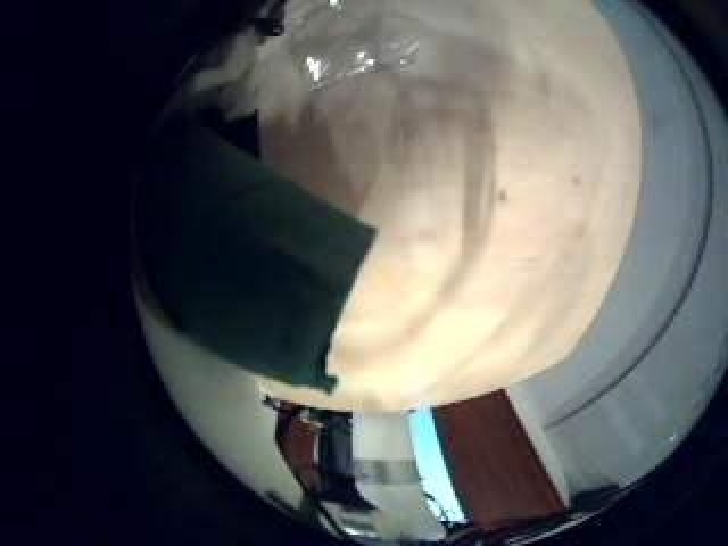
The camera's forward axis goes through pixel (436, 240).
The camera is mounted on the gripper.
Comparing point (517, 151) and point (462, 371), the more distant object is point (462, 371).
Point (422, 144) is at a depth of 3 in.
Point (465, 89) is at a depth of 3 in.
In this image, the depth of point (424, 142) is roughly 3 in.
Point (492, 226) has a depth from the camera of 4 in.
